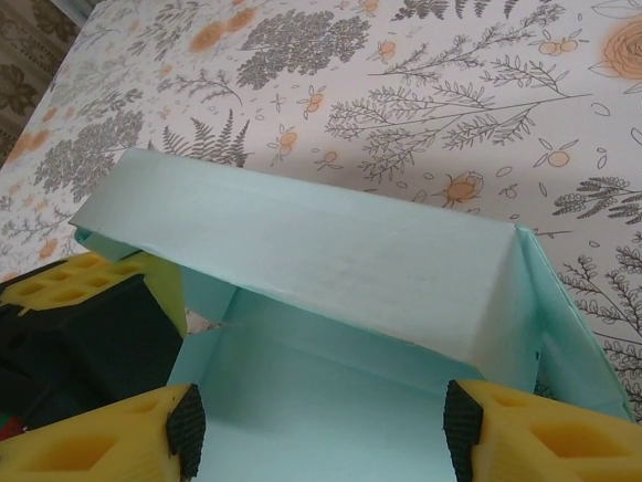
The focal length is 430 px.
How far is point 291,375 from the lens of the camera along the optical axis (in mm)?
227

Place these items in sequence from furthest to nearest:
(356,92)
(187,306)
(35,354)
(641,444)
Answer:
(356,92) > (187,306) > (35,354) > (641,444)

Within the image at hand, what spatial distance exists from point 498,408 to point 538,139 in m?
0.188

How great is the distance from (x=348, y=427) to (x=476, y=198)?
0.430 feet

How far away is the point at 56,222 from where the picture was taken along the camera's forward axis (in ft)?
1.309

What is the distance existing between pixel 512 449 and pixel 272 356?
0.183 m

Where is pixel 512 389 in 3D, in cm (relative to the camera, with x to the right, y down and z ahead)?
(3.7, 2.9, 8.3)

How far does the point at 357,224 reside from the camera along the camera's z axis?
128mm

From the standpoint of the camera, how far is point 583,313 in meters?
0.181

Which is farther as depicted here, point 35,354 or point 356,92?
point 356,92

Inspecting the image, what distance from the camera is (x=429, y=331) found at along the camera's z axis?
0.107 m

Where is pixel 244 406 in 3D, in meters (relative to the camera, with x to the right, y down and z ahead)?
(-0.041, 0.088, 0.231)

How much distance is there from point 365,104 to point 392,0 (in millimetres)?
100

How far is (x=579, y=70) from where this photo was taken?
230 mm

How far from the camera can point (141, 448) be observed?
65 millimetres

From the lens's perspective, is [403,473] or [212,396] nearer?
[403,473]

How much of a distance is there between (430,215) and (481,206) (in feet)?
0.365

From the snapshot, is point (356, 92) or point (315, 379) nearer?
point (315, 379)

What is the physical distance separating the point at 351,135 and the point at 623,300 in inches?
6.93

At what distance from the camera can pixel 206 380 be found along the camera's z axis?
0.248 meters

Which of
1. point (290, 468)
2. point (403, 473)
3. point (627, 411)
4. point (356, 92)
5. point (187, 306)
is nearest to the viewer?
point (627, 411)

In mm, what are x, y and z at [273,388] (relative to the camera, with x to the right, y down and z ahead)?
(-25, 78, 228)

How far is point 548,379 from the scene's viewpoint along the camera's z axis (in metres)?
0.172
